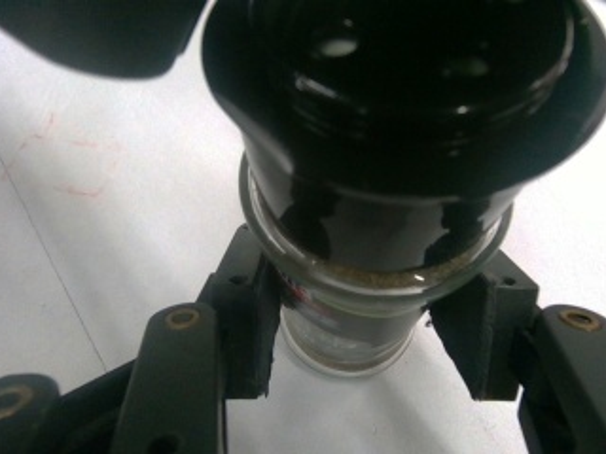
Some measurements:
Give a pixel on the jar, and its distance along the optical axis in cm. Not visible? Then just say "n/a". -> column 347, row 328, 7 centimeters
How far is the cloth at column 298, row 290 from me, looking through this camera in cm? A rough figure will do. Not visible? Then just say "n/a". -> n/a
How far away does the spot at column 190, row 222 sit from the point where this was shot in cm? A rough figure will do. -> About 15 centimeters.
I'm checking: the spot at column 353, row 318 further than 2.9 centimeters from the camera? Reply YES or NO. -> YES.
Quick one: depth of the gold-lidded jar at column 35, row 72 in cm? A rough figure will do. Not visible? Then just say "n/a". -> n/a
